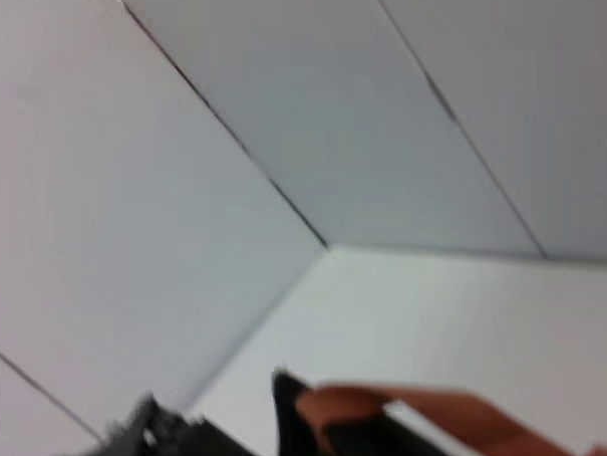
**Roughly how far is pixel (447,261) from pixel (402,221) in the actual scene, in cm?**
roughly 7.4cm

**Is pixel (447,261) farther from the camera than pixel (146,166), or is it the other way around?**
pixel (146,166)

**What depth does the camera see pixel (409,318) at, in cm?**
roughly 65.3cm

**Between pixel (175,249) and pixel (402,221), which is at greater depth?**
pixel (175,249)

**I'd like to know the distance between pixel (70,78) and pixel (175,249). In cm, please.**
roughly 25.5cm

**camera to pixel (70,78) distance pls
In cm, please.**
roughly 76.8cm

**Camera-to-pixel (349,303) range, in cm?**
roughly 75.8cm

